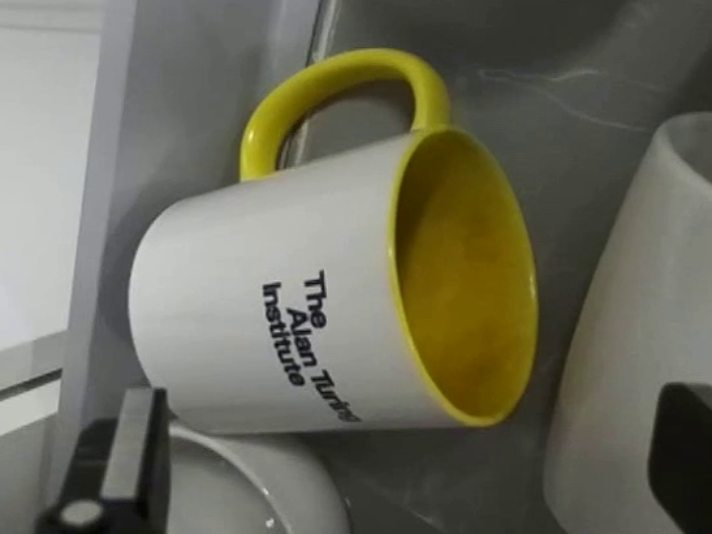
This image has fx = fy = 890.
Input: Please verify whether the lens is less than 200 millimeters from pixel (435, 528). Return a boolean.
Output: false
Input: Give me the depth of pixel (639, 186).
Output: approx. 8.1 inches
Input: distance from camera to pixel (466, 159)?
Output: approx. 10.4 inches
